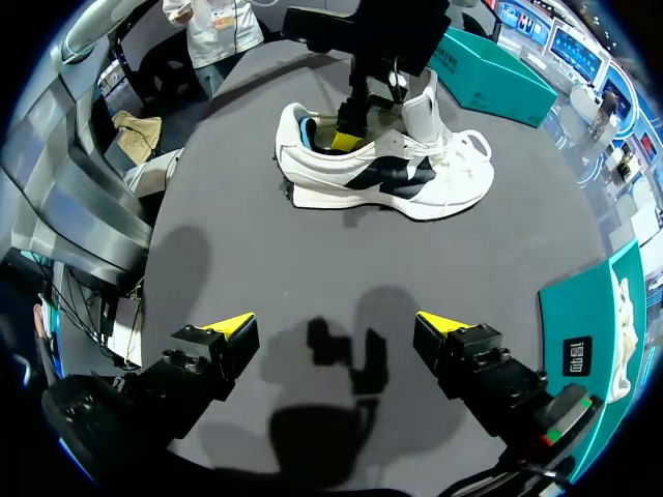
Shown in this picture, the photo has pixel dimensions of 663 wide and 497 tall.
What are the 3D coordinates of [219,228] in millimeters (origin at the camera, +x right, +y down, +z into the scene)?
(-166, -15, 280)

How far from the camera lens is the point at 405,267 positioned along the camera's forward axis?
0.25m

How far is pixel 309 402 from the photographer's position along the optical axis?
0.624 feet

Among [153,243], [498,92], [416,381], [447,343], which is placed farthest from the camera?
[498,92]

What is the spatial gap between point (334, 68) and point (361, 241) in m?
0.49

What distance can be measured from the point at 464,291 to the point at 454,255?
4.8 cm

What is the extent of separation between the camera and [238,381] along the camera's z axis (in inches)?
7.85

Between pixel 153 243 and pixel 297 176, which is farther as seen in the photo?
pixel 153 243

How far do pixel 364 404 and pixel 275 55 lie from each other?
914 mm

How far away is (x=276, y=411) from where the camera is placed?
0.18 m

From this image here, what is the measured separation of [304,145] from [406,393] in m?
0.29

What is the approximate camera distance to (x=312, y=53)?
0.52 meters

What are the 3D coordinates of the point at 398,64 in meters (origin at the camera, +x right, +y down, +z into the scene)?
(0.044, -0.125, 0.116)

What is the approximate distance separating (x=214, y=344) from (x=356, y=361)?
18.5 centimetres

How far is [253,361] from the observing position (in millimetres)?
210

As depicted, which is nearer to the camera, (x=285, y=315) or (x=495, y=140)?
(x=285, y=315)

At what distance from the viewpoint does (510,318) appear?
20.8 cm

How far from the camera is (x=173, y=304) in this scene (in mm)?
237

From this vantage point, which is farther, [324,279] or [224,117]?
[224,117]

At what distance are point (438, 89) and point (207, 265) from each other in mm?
603

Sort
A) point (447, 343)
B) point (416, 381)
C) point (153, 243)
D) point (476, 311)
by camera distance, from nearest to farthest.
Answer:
point (447, 343), point (416, 381), point (476, 311), point (153, 243)

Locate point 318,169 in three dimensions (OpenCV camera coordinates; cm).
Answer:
(-1.8, -7.1, 21.5)

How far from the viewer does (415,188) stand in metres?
0.24
